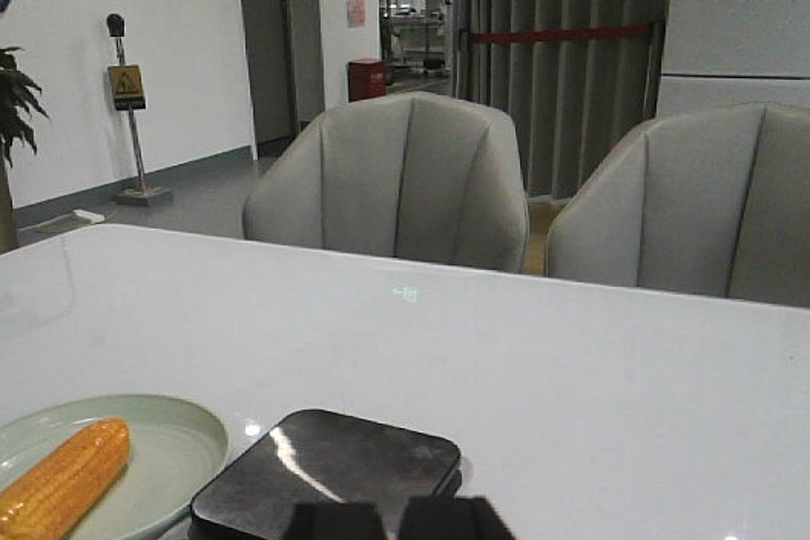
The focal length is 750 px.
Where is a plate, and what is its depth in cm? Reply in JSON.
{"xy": [180, 441], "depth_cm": 58.7}
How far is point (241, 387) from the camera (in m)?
0.69
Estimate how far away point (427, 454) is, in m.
0.51
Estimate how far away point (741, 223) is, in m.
1.08
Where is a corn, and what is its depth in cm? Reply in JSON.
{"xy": [29, 517], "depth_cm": 45.6}
